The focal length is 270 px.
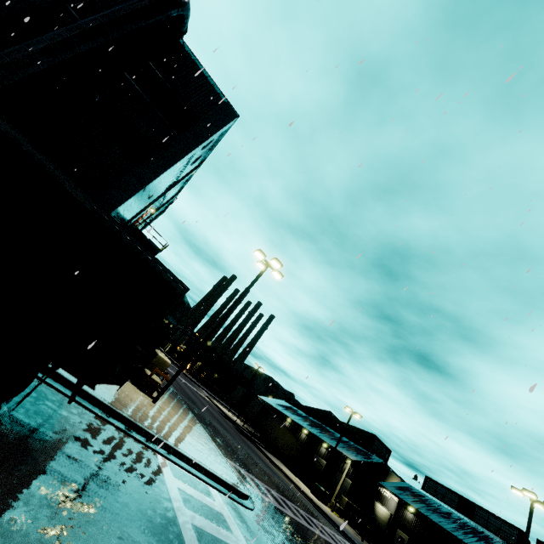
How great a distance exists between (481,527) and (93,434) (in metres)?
46.8

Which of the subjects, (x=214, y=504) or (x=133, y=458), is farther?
(x=214, y=504)

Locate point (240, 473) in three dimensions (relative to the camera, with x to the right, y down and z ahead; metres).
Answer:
(-1.75, 11.06, 14.97)

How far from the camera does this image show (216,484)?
10148mm

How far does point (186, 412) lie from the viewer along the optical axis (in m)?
17.8

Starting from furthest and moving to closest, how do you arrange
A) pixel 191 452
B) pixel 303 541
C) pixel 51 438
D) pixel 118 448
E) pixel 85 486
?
1. pixel 303 541
2. pixel 191 452
3. pixel 118 448
4. pixel 51 438
5. pixel 85 486

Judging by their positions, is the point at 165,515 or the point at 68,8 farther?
the point at 68,8

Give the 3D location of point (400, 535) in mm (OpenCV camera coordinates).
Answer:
(16304, 33415, 34438)

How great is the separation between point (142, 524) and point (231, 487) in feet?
21.0

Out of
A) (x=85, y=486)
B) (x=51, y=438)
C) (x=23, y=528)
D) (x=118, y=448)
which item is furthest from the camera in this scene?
(x=118, y=448)

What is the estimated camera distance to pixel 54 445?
17.7 ft

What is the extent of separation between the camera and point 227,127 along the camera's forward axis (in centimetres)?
1697

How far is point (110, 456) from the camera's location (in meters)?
6.55

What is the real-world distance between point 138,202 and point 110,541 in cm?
1675

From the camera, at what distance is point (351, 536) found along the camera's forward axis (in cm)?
2195

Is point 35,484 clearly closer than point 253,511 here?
Yes

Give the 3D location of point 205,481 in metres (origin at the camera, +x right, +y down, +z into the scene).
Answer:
(-2.36, 7.40, 9.61)

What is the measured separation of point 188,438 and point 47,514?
925 centimetres

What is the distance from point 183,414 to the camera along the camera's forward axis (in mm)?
16406

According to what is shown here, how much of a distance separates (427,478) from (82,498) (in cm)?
5025

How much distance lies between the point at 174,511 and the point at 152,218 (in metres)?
30.7

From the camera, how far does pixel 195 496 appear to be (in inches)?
316

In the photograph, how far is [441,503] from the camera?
3497 centimetres
